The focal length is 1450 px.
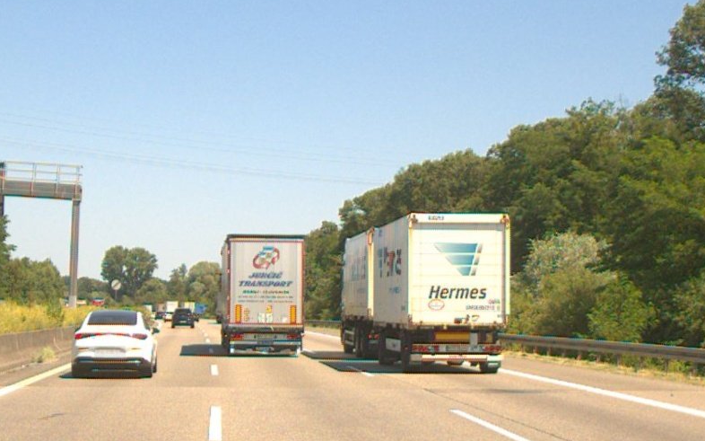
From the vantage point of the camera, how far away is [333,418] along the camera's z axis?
19805mm

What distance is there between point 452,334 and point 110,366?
362 inches

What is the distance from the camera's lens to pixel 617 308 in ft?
154

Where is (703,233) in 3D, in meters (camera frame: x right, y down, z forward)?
(11.76, 0.43, 49.88)

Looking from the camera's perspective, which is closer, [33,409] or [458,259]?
[33,409]

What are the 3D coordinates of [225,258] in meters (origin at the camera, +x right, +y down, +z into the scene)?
(-4.11, 1.15, 46.58)

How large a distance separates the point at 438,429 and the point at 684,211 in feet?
109

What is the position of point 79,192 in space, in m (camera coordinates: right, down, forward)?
(-14.08, -1.37, 74.08)

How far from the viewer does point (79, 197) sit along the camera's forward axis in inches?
2916

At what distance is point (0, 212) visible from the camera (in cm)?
7493

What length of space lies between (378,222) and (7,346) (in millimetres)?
12406

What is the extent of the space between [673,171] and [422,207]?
57.2ft

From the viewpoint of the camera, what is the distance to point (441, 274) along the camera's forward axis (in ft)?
116

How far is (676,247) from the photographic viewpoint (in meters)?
48.4

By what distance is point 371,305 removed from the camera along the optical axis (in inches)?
1740

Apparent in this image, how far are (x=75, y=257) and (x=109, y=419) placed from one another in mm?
55934

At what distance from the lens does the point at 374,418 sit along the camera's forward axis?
20.3 m

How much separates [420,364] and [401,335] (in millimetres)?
4386

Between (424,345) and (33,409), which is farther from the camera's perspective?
(424,345)

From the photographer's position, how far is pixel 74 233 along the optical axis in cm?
7390
